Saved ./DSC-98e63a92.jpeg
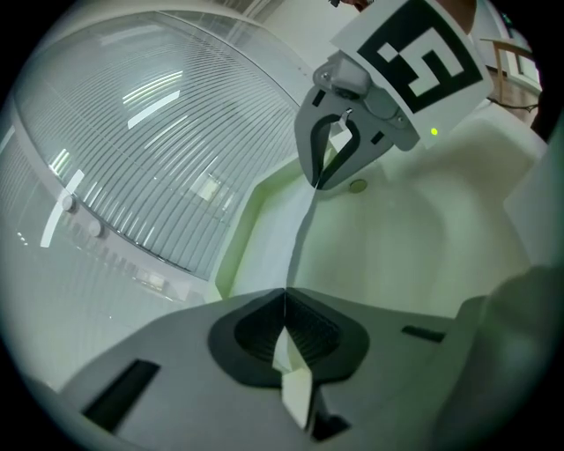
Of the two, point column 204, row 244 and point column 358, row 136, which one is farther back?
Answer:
It's point column 204, row 244.
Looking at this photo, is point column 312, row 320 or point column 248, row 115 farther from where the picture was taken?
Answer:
Point column 248, row 115, I'd say.
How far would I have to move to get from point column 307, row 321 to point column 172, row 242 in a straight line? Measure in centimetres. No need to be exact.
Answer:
It comes to 32 cm.
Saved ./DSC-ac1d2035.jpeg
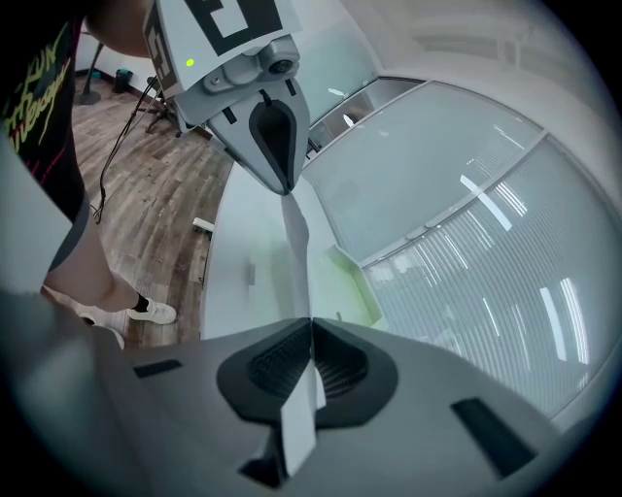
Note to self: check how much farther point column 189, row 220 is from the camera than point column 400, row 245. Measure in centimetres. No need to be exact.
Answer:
It's 25 cm farther away.
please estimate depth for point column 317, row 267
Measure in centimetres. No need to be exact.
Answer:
Somewhere near 44 cm.
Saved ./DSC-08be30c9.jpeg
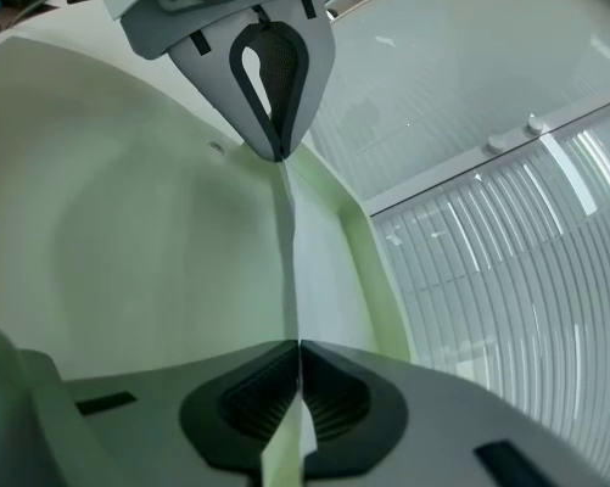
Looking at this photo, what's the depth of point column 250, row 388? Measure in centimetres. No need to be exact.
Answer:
6 cm or so.
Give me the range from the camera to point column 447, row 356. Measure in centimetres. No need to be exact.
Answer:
Maybe 22 cm.
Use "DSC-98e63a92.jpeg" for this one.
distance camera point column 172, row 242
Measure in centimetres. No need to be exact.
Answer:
Maybe 24 cm.
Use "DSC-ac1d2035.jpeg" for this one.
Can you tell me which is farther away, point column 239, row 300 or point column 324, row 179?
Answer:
My answer is point column 324, row 179.
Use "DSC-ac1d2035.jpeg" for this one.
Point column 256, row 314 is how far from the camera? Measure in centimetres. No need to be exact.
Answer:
Point column 256, row 314 sits about 20 cm away.
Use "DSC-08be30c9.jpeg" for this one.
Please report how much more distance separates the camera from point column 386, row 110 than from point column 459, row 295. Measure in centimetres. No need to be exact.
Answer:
15 cm more distance.
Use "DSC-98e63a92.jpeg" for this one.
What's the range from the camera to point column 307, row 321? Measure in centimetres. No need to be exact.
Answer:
It's 7 cm away.
